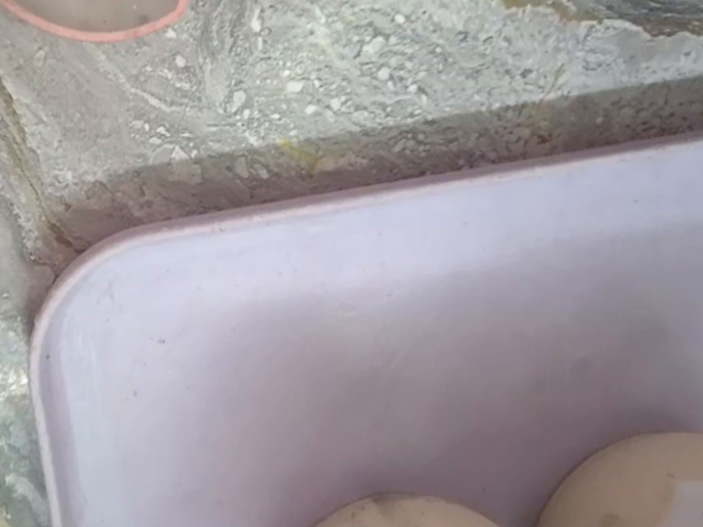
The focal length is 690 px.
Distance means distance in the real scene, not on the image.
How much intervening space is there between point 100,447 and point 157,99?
0.09 m

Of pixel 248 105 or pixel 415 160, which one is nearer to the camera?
pixel 248 105

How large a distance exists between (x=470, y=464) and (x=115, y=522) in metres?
0.11

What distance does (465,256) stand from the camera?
218 millimetres

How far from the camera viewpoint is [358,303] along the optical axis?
209 millimetres

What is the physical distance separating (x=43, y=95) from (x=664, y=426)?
0.23 m

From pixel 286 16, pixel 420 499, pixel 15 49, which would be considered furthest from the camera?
pixel 420 499

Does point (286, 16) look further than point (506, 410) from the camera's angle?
No

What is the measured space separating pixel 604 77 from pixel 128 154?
0.13 m

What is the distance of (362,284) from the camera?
207 millimetres

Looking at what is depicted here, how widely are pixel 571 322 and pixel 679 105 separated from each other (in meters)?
0.07

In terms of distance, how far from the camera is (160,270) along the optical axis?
17.8cm

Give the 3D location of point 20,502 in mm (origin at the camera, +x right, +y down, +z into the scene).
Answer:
(-94, 66, 189)

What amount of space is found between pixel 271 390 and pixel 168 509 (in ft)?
0.15

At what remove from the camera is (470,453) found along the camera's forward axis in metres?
0.25

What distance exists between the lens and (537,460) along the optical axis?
0.26m

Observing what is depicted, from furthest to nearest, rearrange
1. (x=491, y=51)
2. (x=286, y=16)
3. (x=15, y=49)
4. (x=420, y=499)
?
(x=420, y=499) > (x=491, y=51) > (x=286, y=16) > (x=15, y=49)

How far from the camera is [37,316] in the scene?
0.511ft

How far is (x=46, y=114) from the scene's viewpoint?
0.502ft

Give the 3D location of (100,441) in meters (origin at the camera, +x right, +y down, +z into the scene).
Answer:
(-0.070, 0.048, 0.189)

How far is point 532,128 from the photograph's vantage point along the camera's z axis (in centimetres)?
21.6

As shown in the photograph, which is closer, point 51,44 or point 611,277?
point 51,44

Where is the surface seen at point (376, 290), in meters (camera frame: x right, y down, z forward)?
(0.005, 0.006, 0.210)
